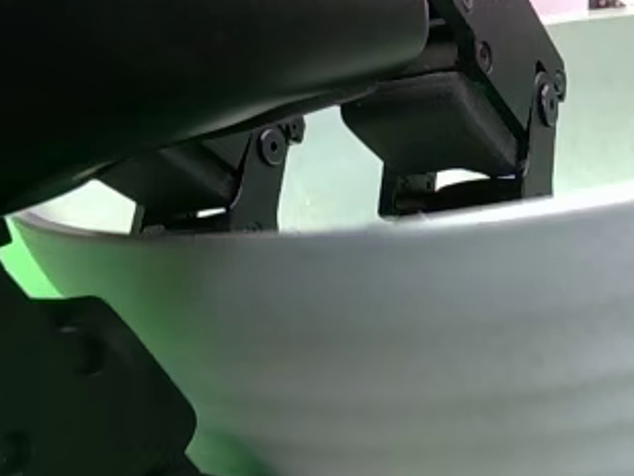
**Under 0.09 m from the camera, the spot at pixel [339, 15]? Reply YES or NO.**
YES

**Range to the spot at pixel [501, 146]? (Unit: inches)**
It's about 4.3 in away.

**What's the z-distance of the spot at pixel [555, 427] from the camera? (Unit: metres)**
It's 0.086 m away.

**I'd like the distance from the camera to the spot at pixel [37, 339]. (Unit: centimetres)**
It's roughly 7.0 cm from the lens.

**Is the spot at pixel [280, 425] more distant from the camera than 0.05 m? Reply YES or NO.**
YES

